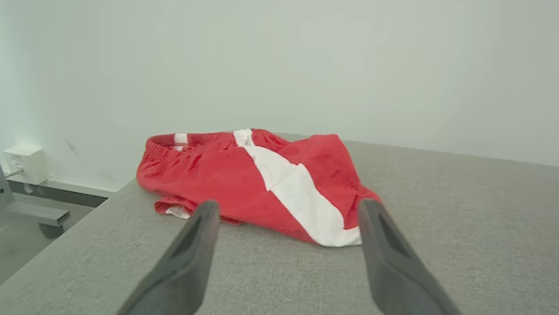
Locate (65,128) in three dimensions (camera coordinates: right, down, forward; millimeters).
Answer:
(-547, -72, 885)

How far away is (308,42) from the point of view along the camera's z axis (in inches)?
25.77

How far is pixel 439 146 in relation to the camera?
664 millimetres

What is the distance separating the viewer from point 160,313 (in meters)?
0.067

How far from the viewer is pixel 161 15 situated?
705mm

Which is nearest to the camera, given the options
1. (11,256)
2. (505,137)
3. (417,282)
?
(417,282)

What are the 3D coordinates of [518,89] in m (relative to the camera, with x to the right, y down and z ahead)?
(0.417, -0.118, 0.596)

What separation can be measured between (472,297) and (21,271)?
36.4cm

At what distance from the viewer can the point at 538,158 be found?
0.630 metres

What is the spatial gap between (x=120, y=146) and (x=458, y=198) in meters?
0.772

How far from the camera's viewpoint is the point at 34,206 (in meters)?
0.852

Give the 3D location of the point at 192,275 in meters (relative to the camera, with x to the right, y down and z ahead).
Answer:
(-0.020, 0.027, 0.078)

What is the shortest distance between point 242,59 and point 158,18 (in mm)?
190

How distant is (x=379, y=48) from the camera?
0.628 m

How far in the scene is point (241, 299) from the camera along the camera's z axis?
9.89 inches

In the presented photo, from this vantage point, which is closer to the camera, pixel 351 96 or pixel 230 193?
pixel 230 193

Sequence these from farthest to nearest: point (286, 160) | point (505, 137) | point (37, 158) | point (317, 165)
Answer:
point (37, 158)
point (505, 137)
point (286, 160)
point (317, 165)

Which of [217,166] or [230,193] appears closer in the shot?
[230,193]

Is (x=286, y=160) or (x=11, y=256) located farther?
(x=11, y=256)

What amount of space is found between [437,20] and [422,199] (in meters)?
0.380

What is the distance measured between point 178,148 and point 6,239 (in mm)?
711

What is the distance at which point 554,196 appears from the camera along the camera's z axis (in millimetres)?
367

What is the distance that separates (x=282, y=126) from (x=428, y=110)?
28.6cm
